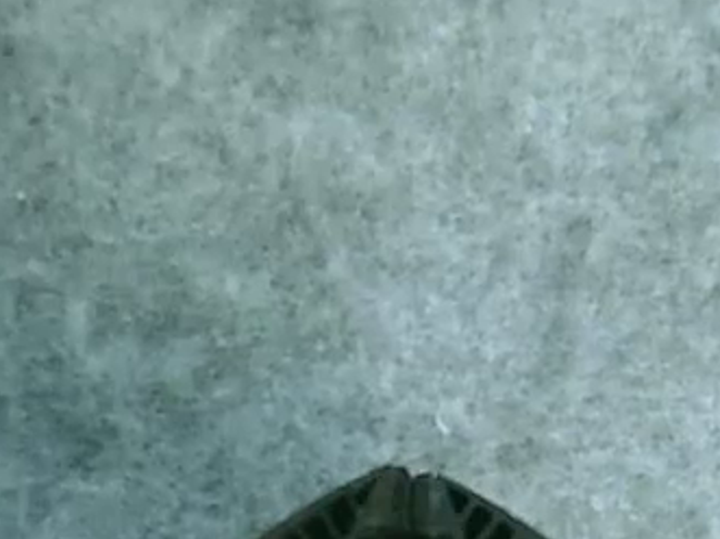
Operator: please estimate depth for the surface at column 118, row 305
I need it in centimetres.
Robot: 13.8
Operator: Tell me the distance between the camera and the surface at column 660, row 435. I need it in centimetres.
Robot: 13.6
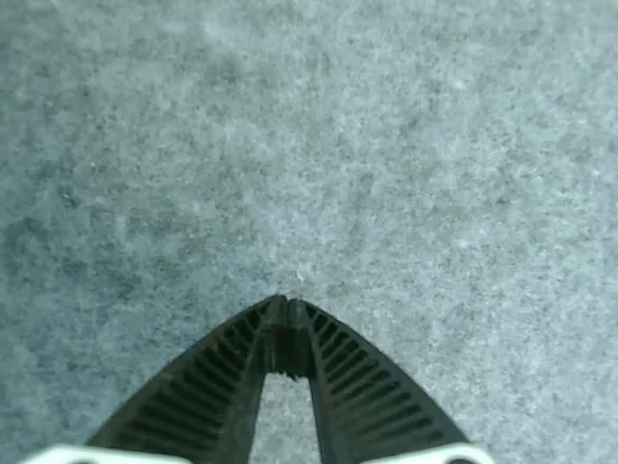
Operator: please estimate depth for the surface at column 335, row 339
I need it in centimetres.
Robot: 10.7
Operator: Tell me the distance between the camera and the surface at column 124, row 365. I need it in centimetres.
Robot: 13.1
